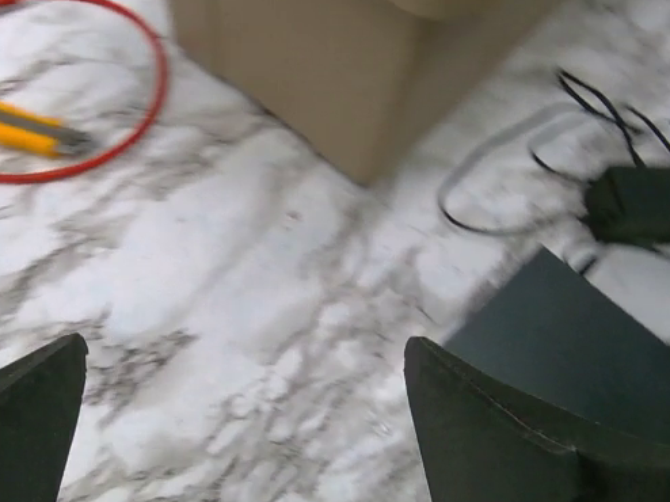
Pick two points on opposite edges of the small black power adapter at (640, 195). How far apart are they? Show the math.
True size: about 5.0 cm
Endpoints: (640, 168), (640, 246)
Size in the image = 246 - 168 = 78 px
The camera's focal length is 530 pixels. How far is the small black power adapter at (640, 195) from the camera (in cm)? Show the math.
Depth = focal length * true size / size in the image = 530 * 5.0 / 78 = 34.0 cm
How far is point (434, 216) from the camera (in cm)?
35.7
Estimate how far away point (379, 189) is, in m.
0.366
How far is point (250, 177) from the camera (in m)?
0.367
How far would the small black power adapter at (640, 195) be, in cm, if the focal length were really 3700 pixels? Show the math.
Depth = focal length * true size / size in the image = 3700 * 5.0 / 78 = 237.2 cm
